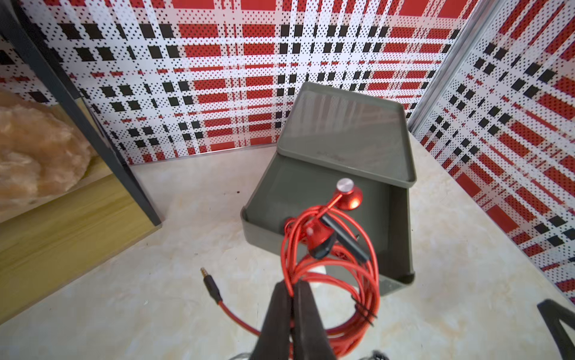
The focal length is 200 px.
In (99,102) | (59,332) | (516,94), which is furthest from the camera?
(516,94)

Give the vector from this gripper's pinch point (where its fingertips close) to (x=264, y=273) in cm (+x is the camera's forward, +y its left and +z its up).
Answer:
(29.0, 4.9, -12.0)

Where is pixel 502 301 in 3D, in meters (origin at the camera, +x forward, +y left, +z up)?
(0.395, -0.416, -0.226)

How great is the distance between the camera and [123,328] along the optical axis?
0.317m

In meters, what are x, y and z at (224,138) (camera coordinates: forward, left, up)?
(0.585, 0.191, 0.106)

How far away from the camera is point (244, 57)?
1.450 feet

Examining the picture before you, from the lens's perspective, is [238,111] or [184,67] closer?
[184,67]

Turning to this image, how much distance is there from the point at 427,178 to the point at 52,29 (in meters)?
0.838

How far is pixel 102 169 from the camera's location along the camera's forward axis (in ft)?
0.923

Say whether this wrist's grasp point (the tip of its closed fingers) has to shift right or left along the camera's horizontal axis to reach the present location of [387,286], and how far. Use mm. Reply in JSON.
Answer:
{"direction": "right", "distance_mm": 104}

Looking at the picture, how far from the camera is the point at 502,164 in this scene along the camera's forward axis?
531 millimetres

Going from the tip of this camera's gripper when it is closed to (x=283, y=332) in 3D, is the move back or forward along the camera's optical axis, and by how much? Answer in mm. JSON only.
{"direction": "back", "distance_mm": 31}

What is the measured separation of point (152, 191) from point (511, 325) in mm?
768

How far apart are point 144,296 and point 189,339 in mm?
106

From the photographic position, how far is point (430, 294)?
391 mm

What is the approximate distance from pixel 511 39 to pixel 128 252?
943mm

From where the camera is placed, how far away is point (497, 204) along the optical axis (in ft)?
1.816

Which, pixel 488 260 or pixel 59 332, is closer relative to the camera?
pixel 59 332

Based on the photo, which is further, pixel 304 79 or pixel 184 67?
pixel 304 79

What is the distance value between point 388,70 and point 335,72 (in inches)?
6.46

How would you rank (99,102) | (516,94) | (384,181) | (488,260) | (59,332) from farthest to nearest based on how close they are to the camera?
(516,94), (488,260), (99,102), (59,332), (384,181)

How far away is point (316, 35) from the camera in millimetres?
452

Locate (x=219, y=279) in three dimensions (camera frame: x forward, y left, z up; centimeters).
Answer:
(37.2, 13.2, -17.5)

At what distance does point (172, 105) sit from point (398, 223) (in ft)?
1.679

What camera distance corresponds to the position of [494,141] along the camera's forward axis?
1.767 ft

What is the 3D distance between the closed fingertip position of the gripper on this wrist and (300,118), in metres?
0.273

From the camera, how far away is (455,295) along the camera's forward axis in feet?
1.290
